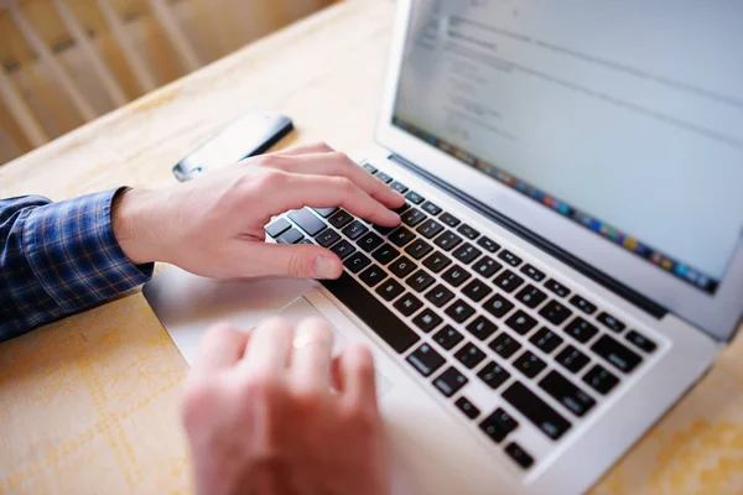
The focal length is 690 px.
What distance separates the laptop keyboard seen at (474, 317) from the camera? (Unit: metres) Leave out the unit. 0.433
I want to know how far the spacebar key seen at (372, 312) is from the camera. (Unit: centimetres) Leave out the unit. 45.5
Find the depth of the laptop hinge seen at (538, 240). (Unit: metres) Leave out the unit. 0.474
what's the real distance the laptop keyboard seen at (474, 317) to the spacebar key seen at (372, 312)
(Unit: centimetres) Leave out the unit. 6.8
